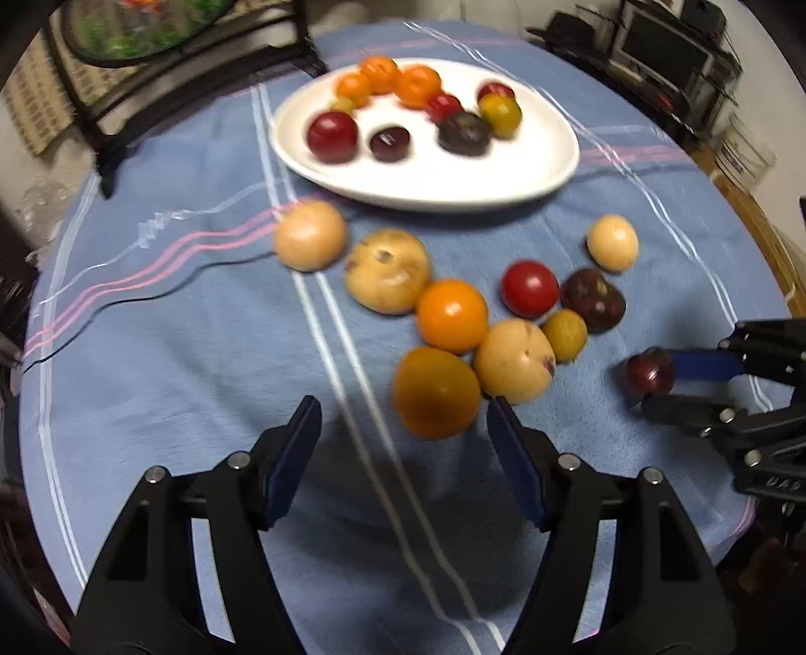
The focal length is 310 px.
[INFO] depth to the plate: 21.0 centimetres.
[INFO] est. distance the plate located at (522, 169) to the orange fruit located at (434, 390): 18.9 centimetres.
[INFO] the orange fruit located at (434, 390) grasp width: 3.7 centimetres.
